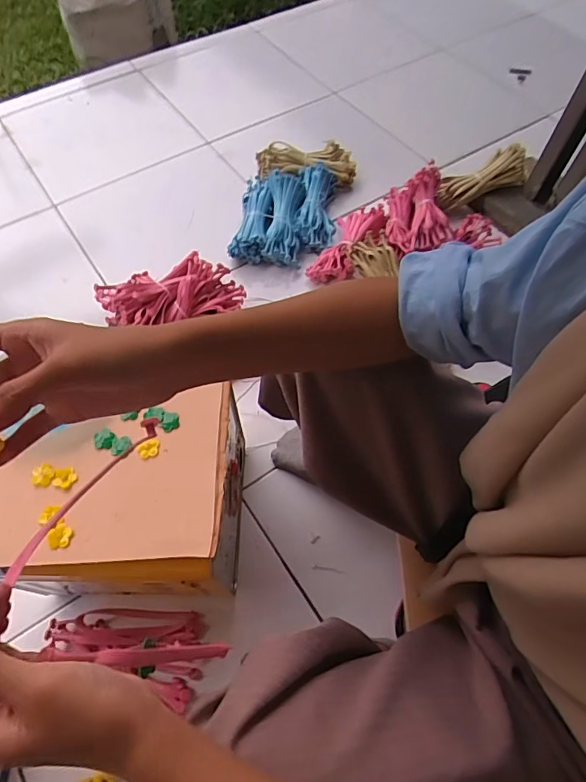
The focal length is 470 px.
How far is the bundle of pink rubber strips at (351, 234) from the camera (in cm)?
95.7
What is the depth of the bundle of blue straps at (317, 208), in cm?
100.2
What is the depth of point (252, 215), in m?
0.957
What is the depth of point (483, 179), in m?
0.968
